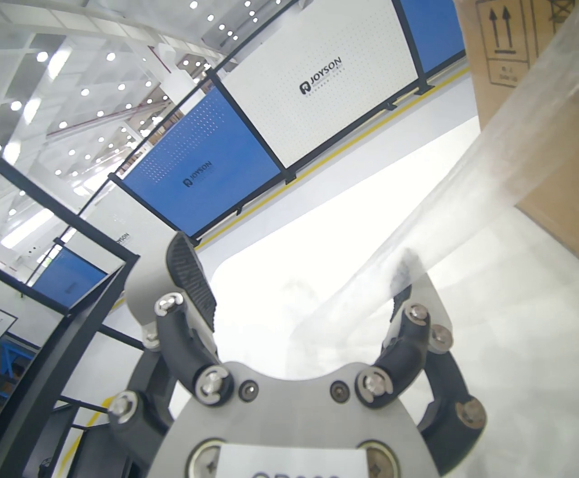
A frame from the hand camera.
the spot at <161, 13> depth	3788 mm
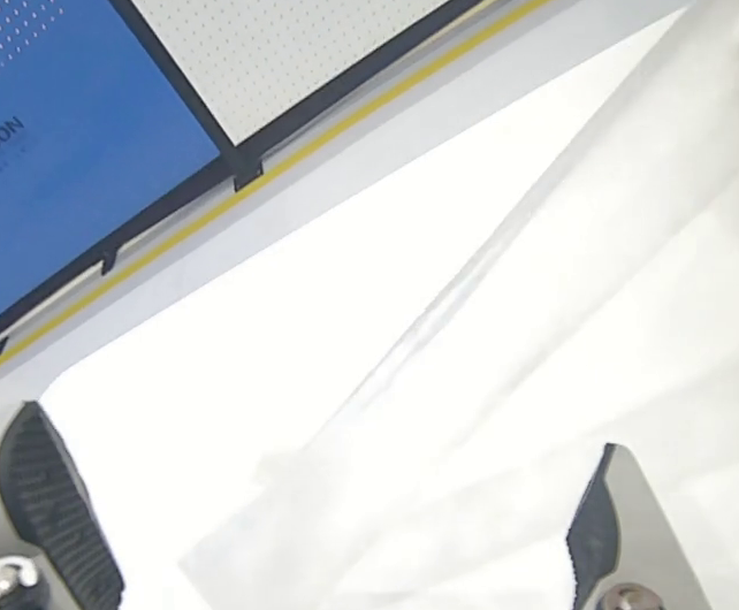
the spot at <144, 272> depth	2221 mm
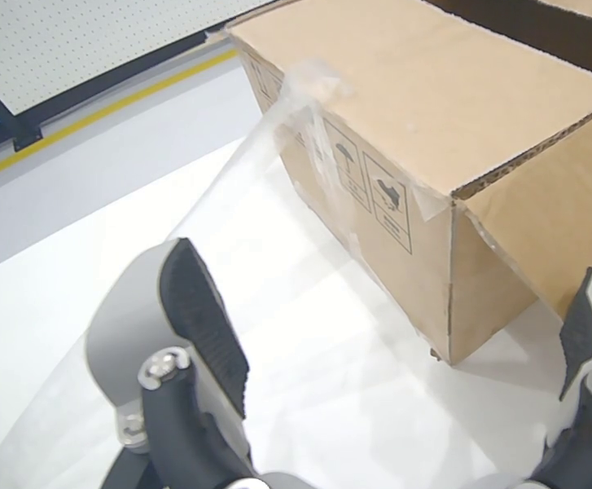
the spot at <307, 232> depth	370 mm
